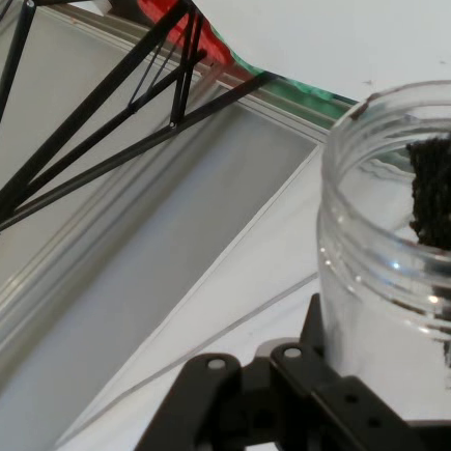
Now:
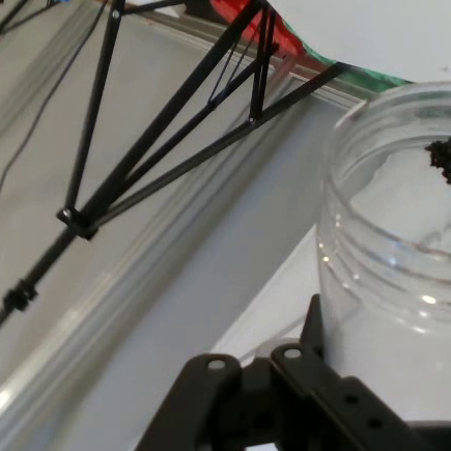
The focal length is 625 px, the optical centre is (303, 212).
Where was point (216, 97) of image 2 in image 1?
[137, 100]
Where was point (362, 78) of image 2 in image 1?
[290, 91]
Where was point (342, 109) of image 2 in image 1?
[269, 120]
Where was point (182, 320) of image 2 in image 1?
[90, 333]
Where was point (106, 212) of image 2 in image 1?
[11, 214]
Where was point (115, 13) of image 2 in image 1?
[30, 3]
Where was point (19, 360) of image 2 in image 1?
out of view
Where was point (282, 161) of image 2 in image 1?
[205, 169]
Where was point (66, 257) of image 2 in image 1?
out of view
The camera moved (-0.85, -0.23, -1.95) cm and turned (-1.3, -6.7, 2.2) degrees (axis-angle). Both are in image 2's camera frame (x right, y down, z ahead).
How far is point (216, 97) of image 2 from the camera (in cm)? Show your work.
Same point in image 1: (137, 100)
Lens distortion: small
With the camera's turn undone = (137, 100) rotated by (1.3, 6.7, -2.2) degrees = (208, 93)
Parallax in x = 208 - 216 = -8 px, too small to triangulate
Depth by eye ≈ 107.5 cm
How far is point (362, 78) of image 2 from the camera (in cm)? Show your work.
Same point in image 1: (290, 91)
Lens distortion: small
With the camera's turn undone = (290, 91) rotated by (1.3, 6.7, -2.2) degrees = (358, 75)
Parallax in x = 358 - 362 = -4 px, too small to triangulate
Depth by eye ≈ 97.8 cm
